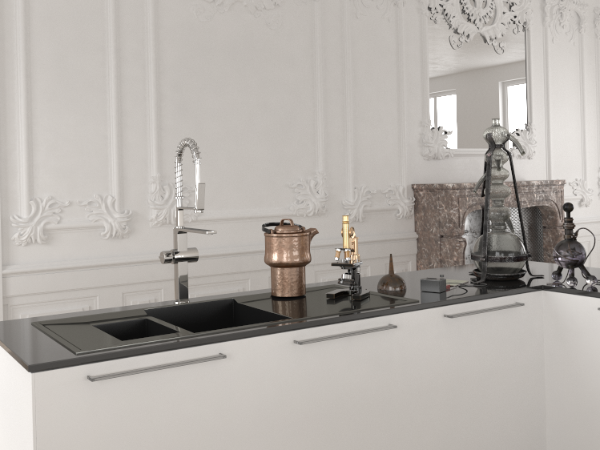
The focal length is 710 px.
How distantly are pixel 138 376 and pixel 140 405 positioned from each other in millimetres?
75

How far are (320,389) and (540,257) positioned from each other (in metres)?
5.21

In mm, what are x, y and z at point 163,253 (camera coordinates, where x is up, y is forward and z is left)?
(-98, 2463, 473)

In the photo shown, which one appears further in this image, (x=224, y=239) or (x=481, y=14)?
(x=481, y=14)

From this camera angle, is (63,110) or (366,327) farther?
(63,110)

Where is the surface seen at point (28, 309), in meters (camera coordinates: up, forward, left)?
(-0.54, 4.51, 1.73)

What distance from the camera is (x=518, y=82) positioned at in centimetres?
702

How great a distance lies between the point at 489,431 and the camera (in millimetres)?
2593

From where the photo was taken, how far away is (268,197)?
5.47 metres

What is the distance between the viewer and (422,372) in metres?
2.41

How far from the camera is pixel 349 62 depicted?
5.81m

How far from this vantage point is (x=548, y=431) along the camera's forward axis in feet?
9.07

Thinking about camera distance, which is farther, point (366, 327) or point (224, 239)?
point (224, 239)

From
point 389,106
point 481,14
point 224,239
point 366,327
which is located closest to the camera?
point 366,327

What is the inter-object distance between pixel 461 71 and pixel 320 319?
495 centimetres

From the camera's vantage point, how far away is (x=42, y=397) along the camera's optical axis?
1.72 meters

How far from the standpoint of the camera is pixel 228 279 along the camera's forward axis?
529cm

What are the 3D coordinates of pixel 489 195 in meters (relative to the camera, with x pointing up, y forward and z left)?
(0.12, 2.84, -0.76)

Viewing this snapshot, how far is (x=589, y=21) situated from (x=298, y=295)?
6.42 metres

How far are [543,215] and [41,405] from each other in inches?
231

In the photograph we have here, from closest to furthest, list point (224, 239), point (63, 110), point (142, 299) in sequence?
point (63, 110) < point (142, 299) < point (224, 239)

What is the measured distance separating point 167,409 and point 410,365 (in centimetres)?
86

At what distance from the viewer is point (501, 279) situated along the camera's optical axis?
9.30 ft
